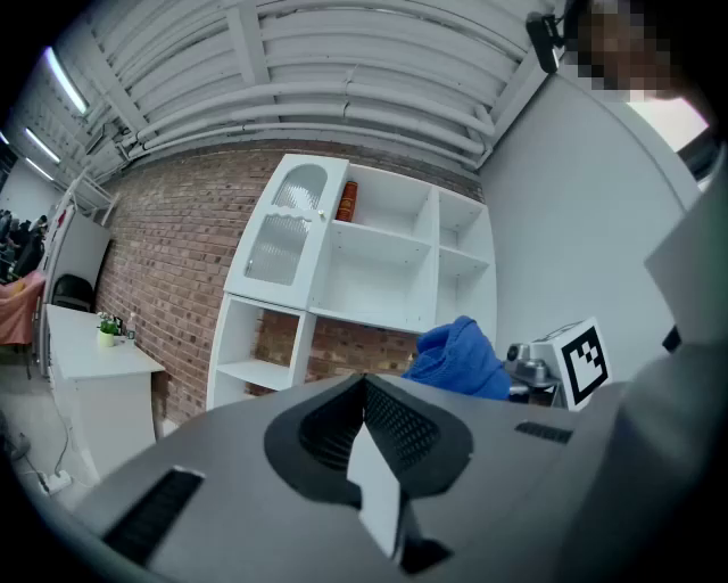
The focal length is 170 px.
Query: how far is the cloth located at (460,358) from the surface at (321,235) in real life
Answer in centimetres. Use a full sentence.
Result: The vector from the surface at (321,235) to the cloth located at (460,358) has a length of 55.1 centimetres.
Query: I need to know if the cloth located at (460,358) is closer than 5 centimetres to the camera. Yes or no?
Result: No.
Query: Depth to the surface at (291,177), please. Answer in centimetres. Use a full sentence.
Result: Relative to the camera, the surface at (291,177) sits at a depth of 61.8 centimetres.
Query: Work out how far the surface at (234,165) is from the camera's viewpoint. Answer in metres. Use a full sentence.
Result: The depth of the surface at (234,165) is 0.979 metres.
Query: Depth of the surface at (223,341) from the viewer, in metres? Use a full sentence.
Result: Along the camera's viewing axis, the surface at (223,341) is 0.481 metres out.
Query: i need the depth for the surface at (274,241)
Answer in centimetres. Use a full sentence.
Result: The range from the camera to the surface at (274,241) is 54.9 centimetres.
